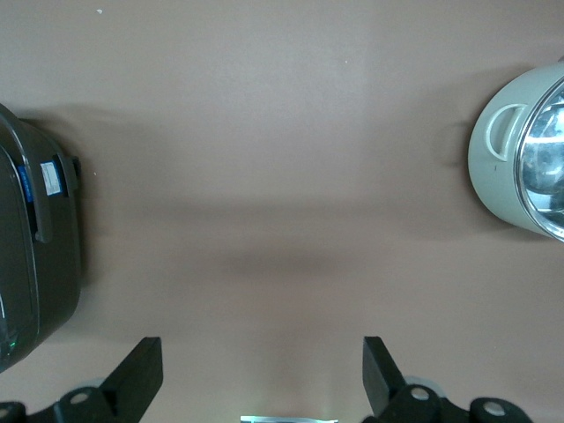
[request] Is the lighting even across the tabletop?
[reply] No, there are soft shadows and some brighter patches on the surface.
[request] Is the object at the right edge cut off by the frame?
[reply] Yes, only part of it is in view.
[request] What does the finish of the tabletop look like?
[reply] Plain, smooth and slightly glossy
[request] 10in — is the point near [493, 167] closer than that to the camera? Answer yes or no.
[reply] no
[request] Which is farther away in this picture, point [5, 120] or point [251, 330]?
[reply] point [251, 330]
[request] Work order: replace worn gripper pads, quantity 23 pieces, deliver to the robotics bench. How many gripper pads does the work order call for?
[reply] 23 pieces
